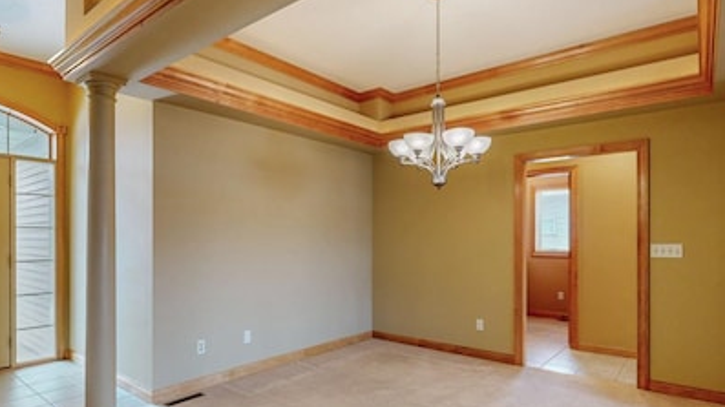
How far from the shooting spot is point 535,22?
3.94 meters

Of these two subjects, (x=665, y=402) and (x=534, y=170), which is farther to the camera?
(x=534, y=170)

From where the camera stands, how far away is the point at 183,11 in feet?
7.40

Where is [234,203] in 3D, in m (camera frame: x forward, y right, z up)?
(4.20, -1.18, -0.01)

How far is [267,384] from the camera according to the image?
3.94 metres

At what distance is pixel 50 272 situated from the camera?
4.43 meters

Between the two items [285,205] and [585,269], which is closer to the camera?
[285,205]

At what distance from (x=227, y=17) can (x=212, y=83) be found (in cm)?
137

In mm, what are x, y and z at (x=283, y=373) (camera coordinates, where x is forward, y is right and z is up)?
(4262, -751, -1600)

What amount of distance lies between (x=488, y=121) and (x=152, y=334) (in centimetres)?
357

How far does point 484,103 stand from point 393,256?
2011 mm

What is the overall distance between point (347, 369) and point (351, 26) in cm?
306

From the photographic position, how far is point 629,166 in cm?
562

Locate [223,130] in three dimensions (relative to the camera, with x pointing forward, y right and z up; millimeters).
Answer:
(4131, -1253, 644)

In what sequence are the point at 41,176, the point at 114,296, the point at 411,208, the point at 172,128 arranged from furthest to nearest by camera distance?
the point at 411,208 → the point at 41,176 → the point at 172,128 → the point at 114,296

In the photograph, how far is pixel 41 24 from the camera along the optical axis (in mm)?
3521

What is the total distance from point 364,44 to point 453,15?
32.5 inches

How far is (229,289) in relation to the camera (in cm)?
410

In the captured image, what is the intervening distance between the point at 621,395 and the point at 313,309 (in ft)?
9.37

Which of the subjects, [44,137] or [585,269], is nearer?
[44,137]

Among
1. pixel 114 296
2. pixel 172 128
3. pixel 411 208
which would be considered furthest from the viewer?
pixel 411 208

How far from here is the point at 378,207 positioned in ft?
19.3

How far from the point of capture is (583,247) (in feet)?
18.9
